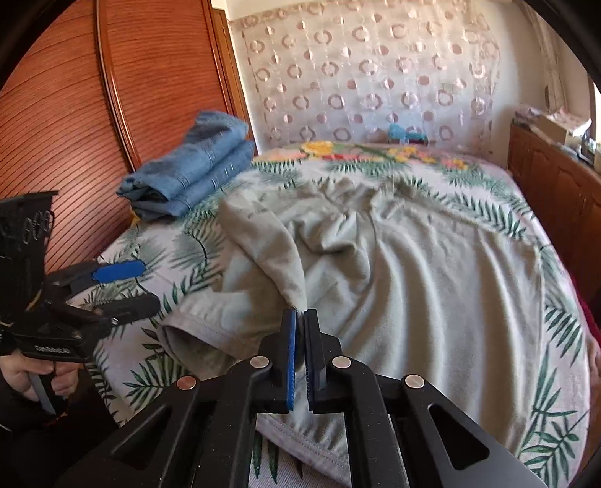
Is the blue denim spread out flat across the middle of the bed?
No, it is folded.
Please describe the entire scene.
A bed with a leaf-patterned cover stands in a room with reddish-brown wooden furniture on both sides and a patterned curtain behind it. A grey garment or cloth is spread across the bed, and folded blue denim lies near its left edge. Black gripper jaws appear in the foreground, and a hand holds another black gripper device at the left.
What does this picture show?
The picture shows black grippers beside a bed on which a grey fabric item is spread out and blue denim is folded.
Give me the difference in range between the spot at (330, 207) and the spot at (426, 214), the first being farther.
1.5 in behind.
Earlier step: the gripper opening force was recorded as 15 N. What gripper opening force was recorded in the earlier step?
15 N.
